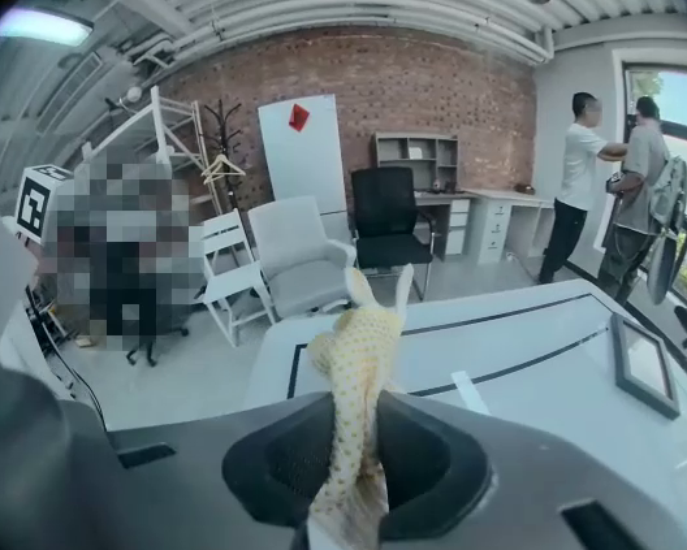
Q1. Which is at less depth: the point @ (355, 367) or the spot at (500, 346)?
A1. point @ (355, 367)

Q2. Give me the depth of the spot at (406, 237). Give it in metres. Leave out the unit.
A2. 1.52

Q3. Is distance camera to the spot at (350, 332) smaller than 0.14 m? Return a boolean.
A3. True

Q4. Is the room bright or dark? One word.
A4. Bright

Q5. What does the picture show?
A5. A wide-angle view from a gripper holding a pale spotted cloth-like item over a white table, in a room with chairs, a brick wall and two people standing by a window.

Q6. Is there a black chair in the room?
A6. Yes, a black chair stands near the desk at the back.

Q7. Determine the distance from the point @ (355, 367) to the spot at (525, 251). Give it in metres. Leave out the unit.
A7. 2.85

